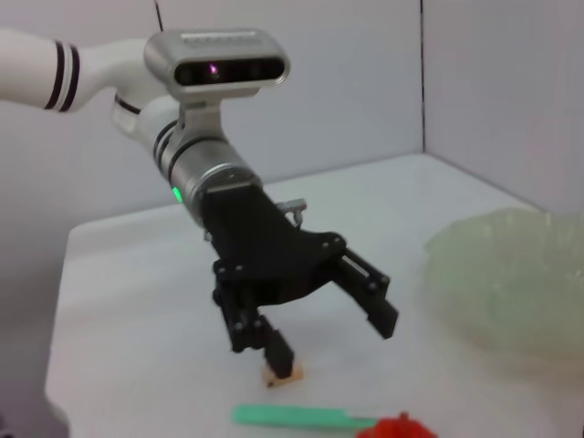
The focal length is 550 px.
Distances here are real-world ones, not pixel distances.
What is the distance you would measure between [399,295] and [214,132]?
0.857 ft

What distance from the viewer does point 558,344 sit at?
0.438 meters

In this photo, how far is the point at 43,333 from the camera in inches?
35.79

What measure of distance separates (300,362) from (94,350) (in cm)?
20.6

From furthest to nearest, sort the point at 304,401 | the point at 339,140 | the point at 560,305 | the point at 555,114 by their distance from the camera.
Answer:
the point at 339,140, the point at 555,114, the point at 560,305, the point at 304,401

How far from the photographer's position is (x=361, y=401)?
43.8cm

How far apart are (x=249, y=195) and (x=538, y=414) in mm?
263

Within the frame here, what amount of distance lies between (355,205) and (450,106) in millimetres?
224

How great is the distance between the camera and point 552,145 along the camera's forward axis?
2.164 feet

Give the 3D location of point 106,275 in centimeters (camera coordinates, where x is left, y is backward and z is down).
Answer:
(23.6, -68.1, 6.7)

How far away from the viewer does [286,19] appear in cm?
81.6

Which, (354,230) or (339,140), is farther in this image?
(339,140)

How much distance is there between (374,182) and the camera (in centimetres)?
86.3

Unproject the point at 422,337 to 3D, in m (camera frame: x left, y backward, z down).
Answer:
(-0.112, -0.503, 0.106)

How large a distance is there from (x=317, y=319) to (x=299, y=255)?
0.206 m

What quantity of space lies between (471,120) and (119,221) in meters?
0.541

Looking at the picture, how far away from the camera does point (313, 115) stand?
2.912ft

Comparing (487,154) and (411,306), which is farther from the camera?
(487,154)

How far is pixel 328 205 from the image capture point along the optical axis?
2.624 feet

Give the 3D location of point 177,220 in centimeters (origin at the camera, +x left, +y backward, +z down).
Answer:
(17.8, -81.2, 0.0)

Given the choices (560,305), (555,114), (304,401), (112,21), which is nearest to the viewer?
(304,401)

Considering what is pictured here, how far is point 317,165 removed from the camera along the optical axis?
925mm

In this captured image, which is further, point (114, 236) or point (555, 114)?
point (114, 236)
